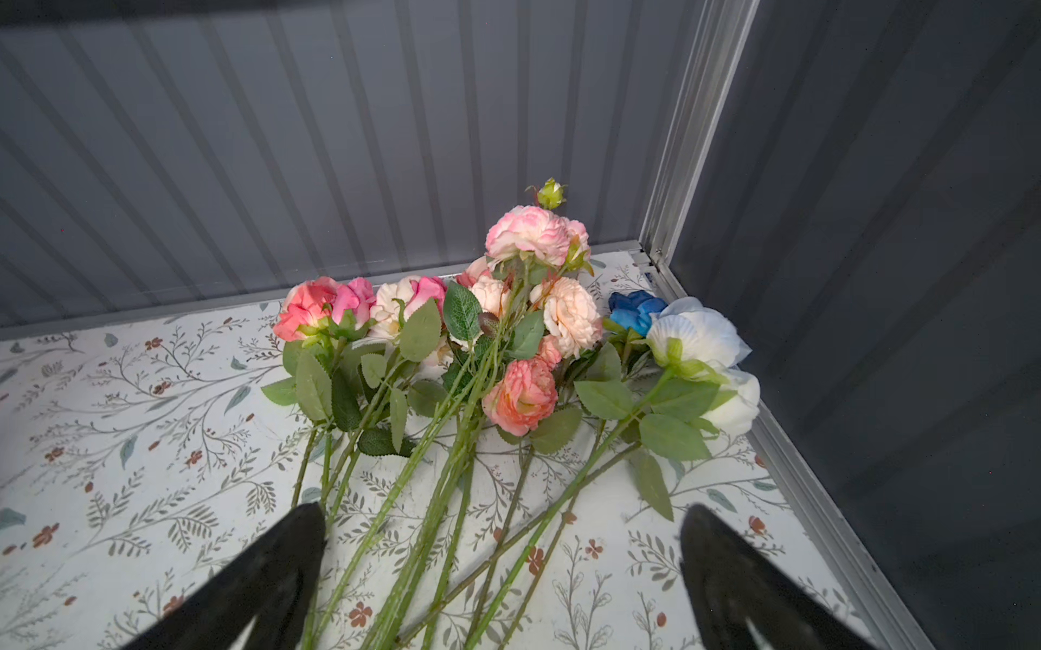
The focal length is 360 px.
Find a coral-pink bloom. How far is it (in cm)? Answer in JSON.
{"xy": [312, 296], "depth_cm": 39.7}
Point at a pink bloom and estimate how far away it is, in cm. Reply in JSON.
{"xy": [518, 402], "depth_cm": 30.7}
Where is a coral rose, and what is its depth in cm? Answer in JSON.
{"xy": [572, 319], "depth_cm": 31.2}
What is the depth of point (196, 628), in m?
0.054
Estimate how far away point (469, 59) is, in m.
0.360
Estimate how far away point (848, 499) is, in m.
0.307
